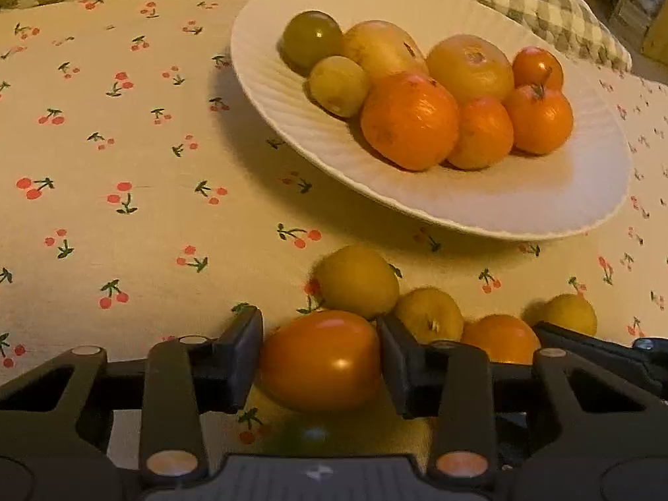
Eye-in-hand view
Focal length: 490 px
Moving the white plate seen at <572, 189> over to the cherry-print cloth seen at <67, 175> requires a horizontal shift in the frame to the left.
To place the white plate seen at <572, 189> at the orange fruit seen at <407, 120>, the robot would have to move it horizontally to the left in the image.
